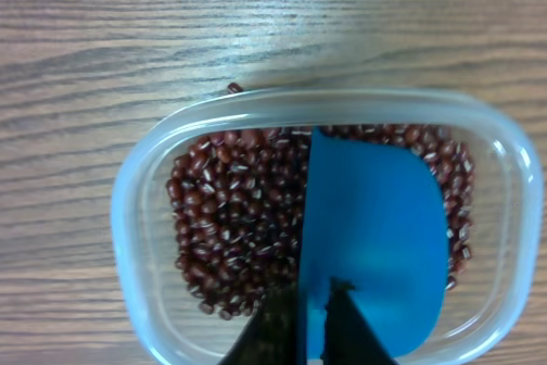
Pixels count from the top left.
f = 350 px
How far are you from the red-brown beans near (234, 240)? Measure from the fingertips. (in cm)
=> 7.1 cm away.
